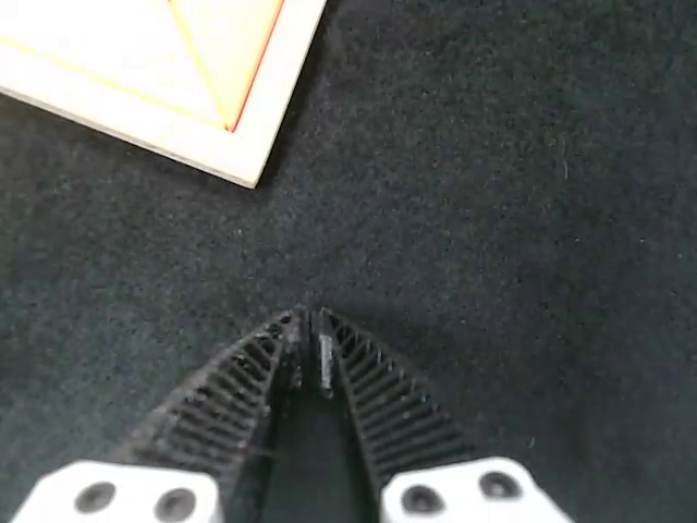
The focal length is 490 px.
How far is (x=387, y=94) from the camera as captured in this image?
0.139 meters

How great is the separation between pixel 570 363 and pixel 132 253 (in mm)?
124

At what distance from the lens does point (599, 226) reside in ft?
0.479

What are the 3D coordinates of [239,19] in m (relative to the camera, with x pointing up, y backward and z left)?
(0.060, -0.126, 0.026)

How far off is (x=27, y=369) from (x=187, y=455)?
0.063 metres

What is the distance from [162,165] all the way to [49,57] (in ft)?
0.116

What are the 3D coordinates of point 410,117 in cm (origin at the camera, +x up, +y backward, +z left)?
(3.8, -13.9, -1.9)

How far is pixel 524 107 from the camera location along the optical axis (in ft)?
0.472

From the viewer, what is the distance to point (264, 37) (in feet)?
0.418

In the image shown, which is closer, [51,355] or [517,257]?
[51,355]

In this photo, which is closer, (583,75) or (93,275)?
(93,275)

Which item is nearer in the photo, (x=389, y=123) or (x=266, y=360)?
(x=266, y=360)

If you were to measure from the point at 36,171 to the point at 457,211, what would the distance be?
0.109 m

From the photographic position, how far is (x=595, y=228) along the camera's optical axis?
146 mm

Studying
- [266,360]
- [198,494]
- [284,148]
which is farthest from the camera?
[284,148]

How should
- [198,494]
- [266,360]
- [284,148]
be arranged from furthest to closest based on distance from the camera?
[284,148] > [266,360] > [198,494]

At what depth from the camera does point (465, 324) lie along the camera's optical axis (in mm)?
138

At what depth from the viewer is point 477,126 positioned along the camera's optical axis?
0.464ft

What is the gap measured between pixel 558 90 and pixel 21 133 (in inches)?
5.71

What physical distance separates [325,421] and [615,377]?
0.087 m

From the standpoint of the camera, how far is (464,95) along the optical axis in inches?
5.57

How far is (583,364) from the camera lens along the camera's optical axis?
144mm

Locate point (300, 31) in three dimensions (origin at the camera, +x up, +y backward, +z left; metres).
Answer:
(0.058, -0.129, 0.011)
